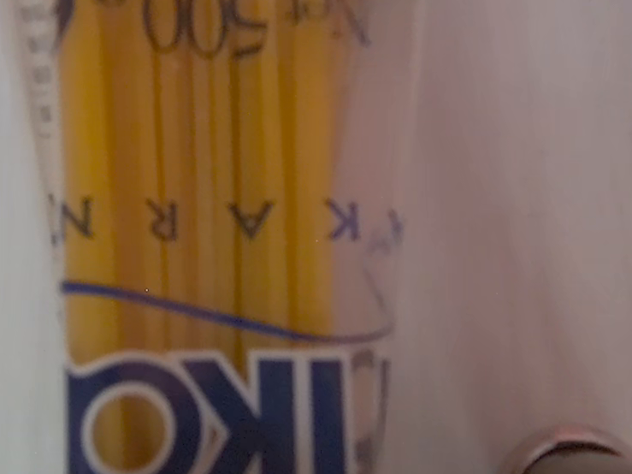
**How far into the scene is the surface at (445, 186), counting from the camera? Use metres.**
~0.137 metres

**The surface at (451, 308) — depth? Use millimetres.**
~133 millimetres

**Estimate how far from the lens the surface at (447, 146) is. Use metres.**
~0.138 metres

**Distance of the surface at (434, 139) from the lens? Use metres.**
~0.138 metres

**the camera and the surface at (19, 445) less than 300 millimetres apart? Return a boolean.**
true

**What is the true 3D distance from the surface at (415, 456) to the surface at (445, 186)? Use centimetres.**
~5.5 centimetres

